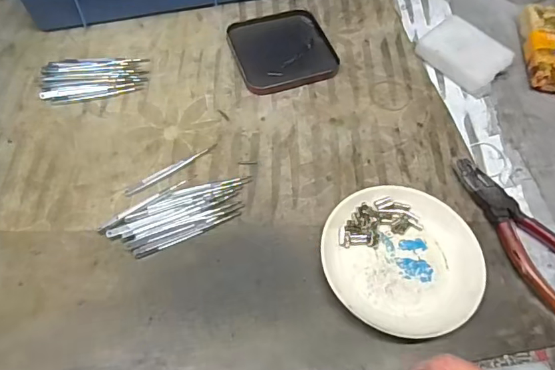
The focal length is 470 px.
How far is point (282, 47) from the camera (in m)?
0.512
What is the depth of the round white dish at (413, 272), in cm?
36.9
